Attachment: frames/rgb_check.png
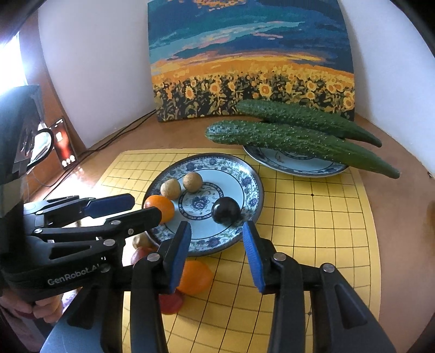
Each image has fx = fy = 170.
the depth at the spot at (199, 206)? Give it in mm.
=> 197 mm
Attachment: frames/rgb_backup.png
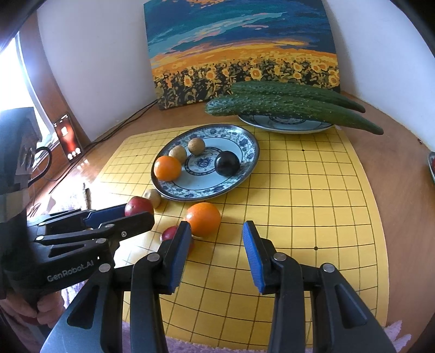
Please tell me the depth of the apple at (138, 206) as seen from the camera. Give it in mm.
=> 150 mm
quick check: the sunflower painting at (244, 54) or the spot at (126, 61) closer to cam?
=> the sunflower painting at (244, 54)
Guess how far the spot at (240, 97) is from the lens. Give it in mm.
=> 228 mm
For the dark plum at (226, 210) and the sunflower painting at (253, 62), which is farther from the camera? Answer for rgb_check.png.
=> the sunflower painting
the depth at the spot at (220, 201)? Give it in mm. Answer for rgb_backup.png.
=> 184 mm
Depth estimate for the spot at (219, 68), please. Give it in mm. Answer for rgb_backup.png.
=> 340 mm
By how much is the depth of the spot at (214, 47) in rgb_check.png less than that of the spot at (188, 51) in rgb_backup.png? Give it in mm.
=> 45 mm
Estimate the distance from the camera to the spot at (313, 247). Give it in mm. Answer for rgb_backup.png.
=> 126 mm
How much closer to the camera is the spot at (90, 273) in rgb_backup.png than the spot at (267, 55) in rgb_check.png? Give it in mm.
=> 205 mm
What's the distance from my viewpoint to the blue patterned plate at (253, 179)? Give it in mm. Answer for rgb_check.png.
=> 200 mm
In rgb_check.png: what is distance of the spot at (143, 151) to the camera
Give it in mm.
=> 319 mm
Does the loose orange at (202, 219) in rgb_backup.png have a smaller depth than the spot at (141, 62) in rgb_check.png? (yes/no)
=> yes
